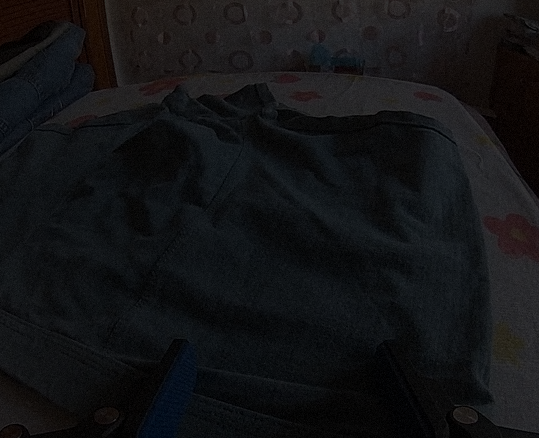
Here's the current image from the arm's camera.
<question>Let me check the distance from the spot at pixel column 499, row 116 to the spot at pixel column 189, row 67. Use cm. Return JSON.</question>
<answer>{"value_cm": 183}</answer>
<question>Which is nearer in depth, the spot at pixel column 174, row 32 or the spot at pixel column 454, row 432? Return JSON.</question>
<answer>{"value": "spot at pixel column 454, row 432"}</answer>
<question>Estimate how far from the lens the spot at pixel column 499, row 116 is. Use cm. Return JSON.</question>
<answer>{"value_cm": 168}</answer>
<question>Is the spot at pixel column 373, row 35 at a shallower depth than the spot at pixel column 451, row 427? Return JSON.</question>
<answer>{"value": false}</answer>
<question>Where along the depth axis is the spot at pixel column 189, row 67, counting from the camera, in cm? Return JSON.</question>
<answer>{"value_cm": 208}</answer>
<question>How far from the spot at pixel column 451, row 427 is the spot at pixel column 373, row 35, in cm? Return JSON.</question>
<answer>{"value_cm": 209}</answer>
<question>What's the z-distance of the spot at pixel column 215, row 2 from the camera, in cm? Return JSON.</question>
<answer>{"value_cm": 181}</answer>
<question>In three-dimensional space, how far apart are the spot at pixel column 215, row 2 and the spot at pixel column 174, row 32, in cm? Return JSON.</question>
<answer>{"value_cm": 32}</answer>
